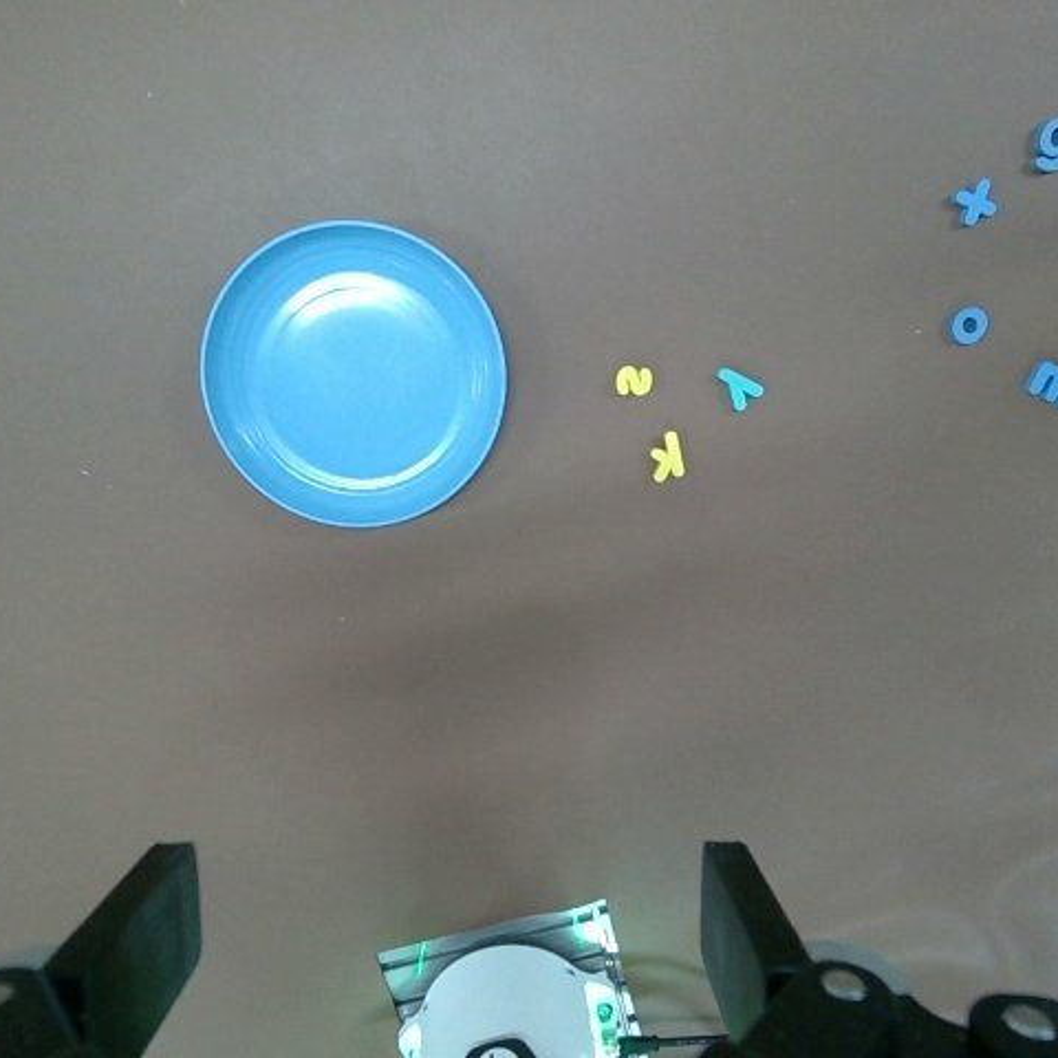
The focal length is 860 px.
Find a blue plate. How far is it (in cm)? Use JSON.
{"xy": [351, 342], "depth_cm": 56.8}
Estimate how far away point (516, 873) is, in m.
0.692
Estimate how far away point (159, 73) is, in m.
0.525
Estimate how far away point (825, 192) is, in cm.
57.0
